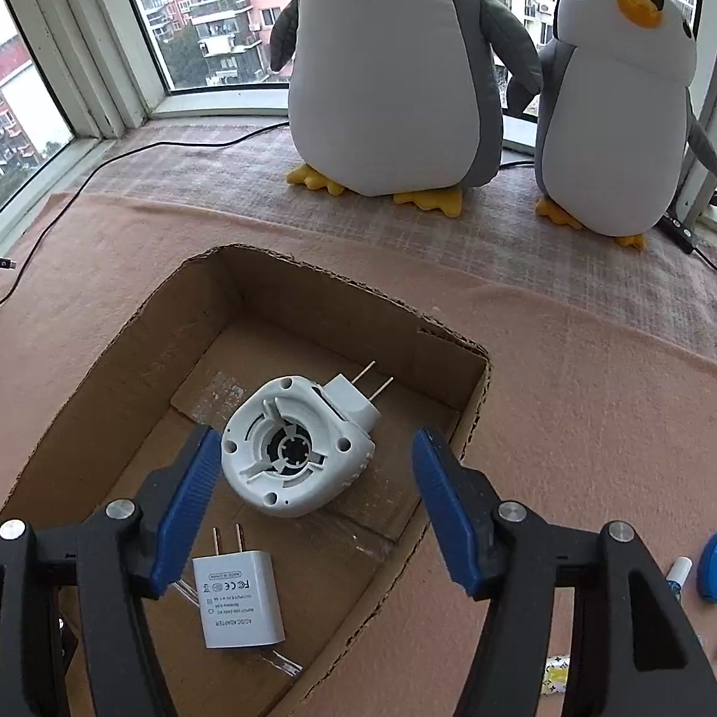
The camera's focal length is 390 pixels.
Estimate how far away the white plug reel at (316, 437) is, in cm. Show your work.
Physical span ≈ 5.4 cm
Edges: (266, 384), (355, 478)
Span in pixels = √((355 − 266)² + (478 − 384)²) = 129 px
Distance from the camera = focal length × physical span / span in pixels = 390 × 5.4 / 129 = 16.3 cm
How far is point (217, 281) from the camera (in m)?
0.233
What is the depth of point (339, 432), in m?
0.148
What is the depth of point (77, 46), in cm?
35.4
